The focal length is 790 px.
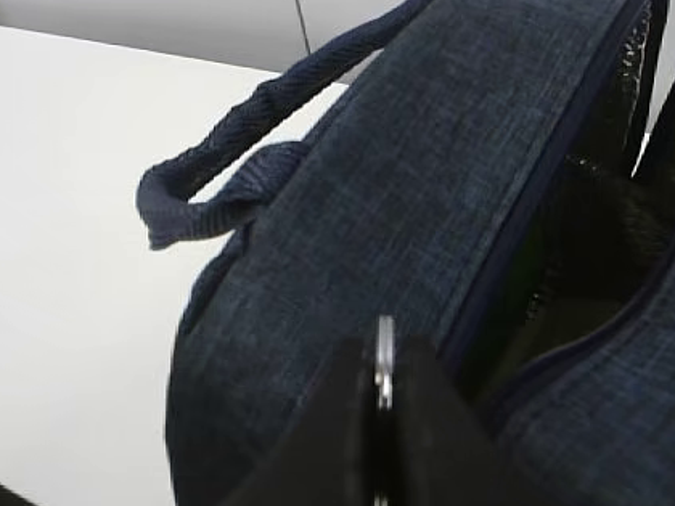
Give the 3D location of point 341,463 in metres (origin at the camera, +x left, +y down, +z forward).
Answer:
(0.000, 0.022, 0.085)

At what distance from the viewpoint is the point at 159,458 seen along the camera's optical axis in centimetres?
37.7

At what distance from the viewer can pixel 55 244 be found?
50.3cm

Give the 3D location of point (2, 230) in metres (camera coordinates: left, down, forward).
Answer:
(0.213, -0.015, 0.521)

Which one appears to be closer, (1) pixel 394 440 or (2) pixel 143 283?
(1) pixel 394 440

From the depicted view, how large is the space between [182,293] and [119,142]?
17.2cm

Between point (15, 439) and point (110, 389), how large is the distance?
0.048 metres

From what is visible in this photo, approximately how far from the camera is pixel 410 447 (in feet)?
0.291

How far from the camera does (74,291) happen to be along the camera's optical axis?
469 mm

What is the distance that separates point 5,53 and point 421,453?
0.693 m

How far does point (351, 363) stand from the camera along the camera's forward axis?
0.357 feet

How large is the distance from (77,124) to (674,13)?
42.1 centimetres

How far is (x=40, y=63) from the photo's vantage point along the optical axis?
26.31 inches

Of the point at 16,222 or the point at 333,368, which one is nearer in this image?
the point at 333,368

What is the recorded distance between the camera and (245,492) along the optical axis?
81mm

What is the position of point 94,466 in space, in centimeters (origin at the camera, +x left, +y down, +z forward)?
(11.3, 9.9, 38.1)

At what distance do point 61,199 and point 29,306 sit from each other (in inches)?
3.72

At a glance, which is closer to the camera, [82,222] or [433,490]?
[433,490]

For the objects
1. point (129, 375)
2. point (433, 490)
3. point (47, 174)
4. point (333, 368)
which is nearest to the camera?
point (433, 490)

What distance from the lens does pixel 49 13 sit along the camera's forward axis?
0.756 meters

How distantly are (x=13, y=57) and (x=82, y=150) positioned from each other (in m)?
0.171

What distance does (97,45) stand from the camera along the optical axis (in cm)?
67.6

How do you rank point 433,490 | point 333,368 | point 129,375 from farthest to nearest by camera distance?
point 129,375
point 333,368
point 433,490
